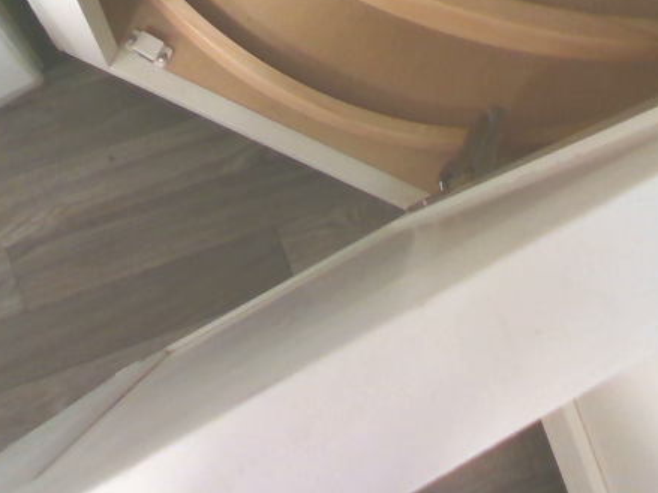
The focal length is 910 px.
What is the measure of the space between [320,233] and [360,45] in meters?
0.21

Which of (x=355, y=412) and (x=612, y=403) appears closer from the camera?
(x=355, y=412)

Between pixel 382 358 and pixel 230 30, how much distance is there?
2.207 ft

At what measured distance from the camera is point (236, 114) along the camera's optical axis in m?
0.82

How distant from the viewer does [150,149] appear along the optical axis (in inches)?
35.07

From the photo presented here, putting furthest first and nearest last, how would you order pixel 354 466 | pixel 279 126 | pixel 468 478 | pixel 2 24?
pixel 468 478 → pixel 279 126 → pixel 2 24 → pixel 354 466

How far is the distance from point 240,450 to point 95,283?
79.3 cm

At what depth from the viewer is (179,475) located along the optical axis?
0.391ft

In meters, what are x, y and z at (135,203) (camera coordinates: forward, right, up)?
(0.889, -0.190, 0.043)

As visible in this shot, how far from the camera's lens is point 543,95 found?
79.4cm

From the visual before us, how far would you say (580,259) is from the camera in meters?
0.13

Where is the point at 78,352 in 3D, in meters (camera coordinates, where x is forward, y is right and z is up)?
(0.878, -0.240, -0.102)

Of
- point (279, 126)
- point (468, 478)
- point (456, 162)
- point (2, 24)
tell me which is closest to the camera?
point (2, 24)

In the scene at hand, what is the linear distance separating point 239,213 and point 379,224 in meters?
0.14

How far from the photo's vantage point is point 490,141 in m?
0.75

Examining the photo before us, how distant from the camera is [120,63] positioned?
801mm

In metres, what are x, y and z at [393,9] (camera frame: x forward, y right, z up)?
(0.475, 0.034, 0.125)

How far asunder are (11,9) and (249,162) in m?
0.27

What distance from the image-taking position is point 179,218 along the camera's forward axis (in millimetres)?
894

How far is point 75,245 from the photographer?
2.893ft

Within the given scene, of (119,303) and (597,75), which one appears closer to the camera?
(597,75)

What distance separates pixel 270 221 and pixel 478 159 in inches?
9.78

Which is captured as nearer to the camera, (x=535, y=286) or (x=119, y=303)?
(x=535, y=286)
